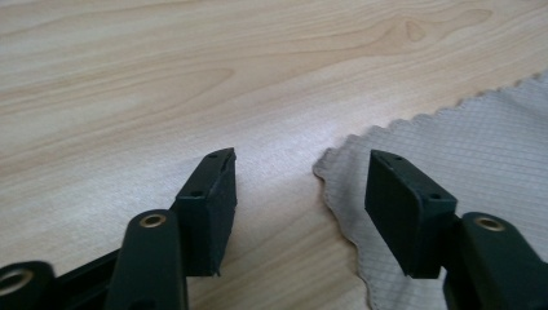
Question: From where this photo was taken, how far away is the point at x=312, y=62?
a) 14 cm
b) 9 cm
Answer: a

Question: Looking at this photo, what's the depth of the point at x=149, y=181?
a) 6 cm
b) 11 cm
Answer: b

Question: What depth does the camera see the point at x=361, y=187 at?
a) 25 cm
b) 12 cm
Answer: b

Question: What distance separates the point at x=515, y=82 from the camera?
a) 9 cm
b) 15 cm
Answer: b

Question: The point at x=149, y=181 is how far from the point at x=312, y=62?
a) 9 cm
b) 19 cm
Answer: a

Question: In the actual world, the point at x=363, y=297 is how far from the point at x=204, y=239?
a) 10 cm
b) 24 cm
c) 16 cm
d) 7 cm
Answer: d

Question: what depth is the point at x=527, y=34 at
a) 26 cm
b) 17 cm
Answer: b

